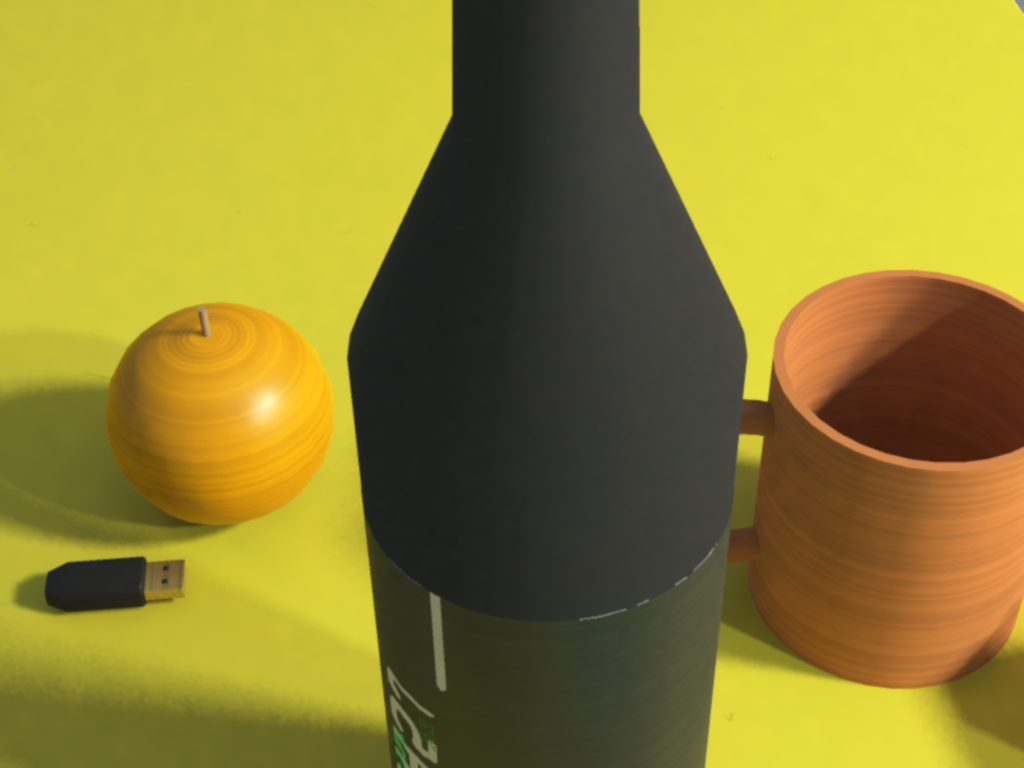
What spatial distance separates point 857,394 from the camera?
51.8 cm

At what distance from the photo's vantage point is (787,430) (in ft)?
1.495

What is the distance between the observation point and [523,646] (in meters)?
0.323

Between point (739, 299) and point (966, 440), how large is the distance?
12.7cm

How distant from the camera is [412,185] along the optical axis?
677 millimetres

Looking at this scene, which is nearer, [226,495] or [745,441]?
[226,495]

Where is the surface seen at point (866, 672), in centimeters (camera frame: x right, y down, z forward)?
(10.2, 8.3, 48.7)

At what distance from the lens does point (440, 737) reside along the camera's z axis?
1.165 feet

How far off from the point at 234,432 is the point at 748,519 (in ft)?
0.543

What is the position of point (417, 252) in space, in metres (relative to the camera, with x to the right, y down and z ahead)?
(-0.016, -0.023, 0.293)

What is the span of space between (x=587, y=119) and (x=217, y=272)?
388mm

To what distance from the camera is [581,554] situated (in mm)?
306

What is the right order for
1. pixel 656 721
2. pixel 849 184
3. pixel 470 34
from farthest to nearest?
1. pixel 849 184
2. pixel 656 721
3. pixel 470 34

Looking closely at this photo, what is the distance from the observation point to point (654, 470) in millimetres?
297

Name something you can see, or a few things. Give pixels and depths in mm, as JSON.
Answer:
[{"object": "plug", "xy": [114, 583], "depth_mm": 511}]

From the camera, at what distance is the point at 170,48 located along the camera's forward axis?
758mm

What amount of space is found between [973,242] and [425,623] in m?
0.381

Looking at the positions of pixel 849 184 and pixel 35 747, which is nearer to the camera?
pixel 35 747
